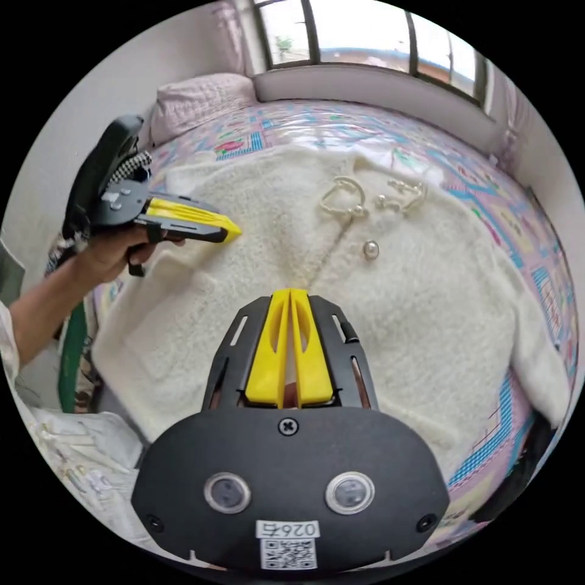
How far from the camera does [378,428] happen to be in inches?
1.65

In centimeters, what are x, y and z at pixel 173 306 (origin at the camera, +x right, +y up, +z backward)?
(-15.0, -1.2, -18.3)

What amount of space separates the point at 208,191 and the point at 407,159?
0.527 metres

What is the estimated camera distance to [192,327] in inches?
6.76

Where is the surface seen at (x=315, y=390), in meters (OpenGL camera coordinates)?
(0.008, -0.037, -0.062)

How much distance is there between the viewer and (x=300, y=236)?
19.2cm

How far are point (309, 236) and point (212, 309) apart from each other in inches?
5.38

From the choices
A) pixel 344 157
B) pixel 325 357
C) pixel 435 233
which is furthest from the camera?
pixel 344 157

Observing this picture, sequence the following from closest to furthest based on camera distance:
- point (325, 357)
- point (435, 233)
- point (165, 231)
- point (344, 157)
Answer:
point (325, 357) < point (165, 231) < point (435, 233) < point (344, 157)

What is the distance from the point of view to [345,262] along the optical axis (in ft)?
0.564

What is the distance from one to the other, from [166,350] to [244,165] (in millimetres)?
315

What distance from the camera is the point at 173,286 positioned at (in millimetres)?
190

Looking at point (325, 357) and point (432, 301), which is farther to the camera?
point (432, 301)

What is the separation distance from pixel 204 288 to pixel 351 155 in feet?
1.227

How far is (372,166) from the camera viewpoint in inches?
10.60

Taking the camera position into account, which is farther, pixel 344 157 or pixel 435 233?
pixel 344 157

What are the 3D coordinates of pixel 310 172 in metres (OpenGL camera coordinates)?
(0.027, 0.208, -0.244)

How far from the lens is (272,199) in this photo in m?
0.214

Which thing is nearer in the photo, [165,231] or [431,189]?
[165,231]

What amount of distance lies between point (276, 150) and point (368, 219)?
0.237 meters

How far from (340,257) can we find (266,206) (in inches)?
4.84

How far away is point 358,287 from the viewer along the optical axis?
0.512ft

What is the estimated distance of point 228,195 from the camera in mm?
226
